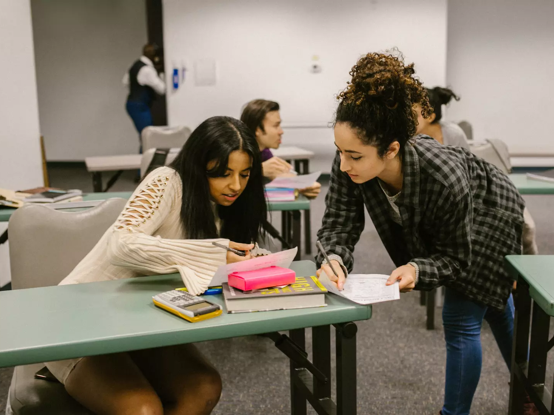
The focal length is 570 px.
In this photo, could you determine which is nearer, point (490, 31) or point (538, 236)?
point (538, 236)

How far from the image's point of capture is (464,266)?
1.59 meters

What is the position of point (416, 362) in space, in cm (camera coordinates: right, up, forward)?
(63, -70, 256)

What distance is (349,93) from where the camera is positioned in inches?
55.9

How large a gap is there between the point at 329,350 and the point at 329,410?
0.16 meters

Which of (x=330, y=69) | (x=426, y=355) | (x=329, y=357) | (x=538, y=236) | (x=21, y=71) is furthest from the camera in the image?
(x=330, y=69)

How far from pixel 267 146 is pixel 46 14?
7025 mm

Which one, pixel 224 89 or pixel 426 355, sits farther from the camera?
pixel 224 89

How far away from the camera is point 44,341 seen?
1179 millimetres

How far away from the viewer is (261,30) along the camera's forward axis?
285 inches

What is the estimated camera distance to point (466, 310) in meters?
1.74

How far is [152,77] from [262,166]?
18.2ft

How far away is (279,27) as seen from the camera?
7232 millimetres

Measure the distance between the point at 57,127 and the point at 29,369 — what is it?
830cm

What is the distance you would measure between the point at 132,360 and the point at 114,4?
8.35 m

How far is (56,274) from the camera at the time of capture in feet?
6.26

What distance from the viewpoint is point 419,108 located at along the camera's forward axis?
259 centimetres

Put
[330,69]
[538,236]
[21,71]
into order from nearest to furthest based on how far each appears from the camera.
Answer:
[21,71] < [538,236] < [330,69]

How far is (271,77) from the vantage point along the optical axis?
7297 mm

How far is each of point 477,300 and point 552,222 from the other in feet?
13.2

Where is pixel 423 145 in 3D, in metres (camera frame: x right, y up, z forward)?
(0.41, 0.17, 1.57)

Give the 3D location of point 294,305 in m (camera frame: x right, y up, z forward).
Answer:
(0.04, -0.23, 1.34)
